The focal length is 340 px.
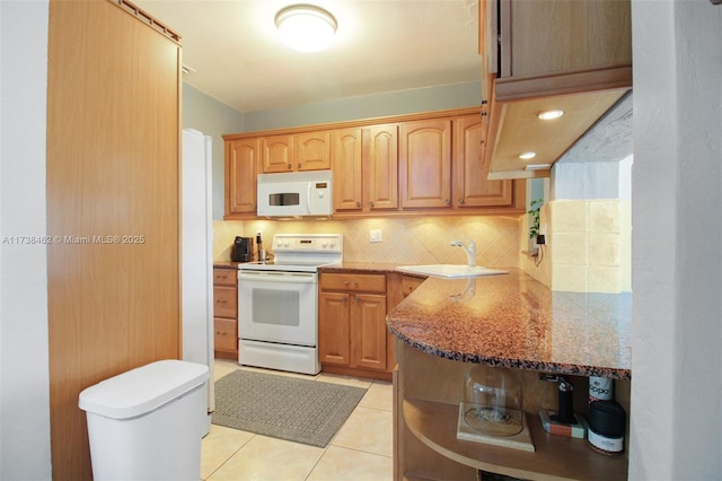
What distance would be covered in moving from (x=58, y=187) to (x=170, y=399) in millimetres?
854

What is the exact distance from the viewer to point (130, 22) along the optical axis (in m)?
1.45

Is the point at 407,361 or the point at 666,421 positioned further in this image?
the point at 407,361

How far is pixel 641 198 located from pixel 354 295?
2340 millimetres

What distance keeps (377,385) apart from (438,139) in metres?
2.07

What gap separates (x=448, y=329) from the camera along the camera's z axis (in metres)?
0.88

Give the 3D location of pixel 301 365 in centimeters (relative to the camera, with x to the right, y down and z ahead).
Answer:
(-50, 105, 281)

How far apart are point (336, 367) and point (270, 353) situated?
591 millimetres

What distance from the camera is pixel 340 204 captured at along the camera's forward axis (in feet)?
10.1

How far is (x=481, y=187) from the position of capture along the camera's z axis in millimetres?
2734

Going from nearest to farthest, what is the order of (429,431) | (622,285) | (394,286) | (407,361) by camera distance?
(429,431)
(407,361)
(622,285)
(394,286)

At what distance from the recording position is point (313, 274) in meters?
2.81

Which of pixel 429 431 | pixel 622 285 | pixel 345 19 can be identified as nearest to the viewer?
pixel 429 431

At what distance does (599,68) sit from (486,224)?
229 cm

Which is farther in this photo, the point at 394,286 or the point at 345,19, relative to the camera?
the point at 394,286

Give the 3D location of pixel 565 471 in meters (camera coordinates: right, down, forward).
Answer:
(0.44, 0.50, 0.73)

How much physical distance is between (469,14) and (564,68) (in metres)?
1.69

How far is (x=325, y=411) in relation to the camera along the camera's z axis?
87.2 inches

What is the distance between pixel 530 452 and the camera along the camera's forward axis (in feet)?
2.58

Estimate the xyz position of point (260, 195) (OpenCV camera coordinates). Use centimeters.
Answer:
(-99, -44, 328)

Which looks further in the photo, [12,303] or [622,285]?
[622,285]

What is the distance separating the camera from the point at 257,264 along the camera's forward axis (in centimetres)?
300

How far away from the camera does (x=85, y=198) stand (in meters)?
1.29
